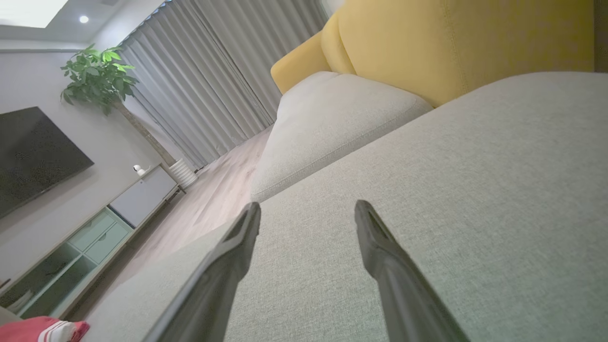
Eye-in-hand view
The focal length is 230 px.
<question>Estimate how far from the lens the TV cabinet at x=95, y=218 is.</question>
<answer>Approximately 1905 millimeters.</answer>
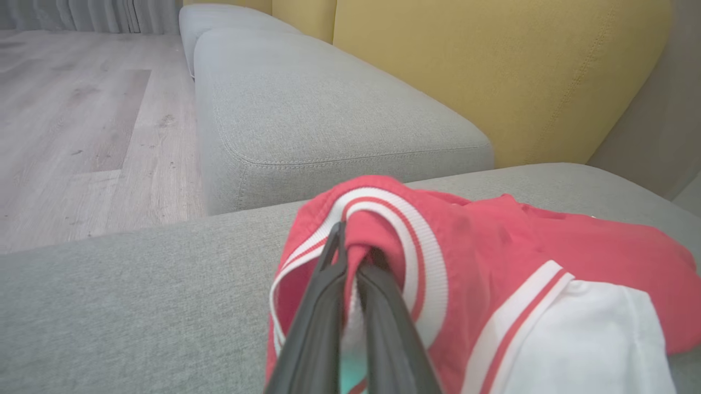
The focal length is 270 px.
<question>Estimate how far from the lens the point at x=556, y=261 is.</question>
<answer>Approximately 183 millimeters.</answer>
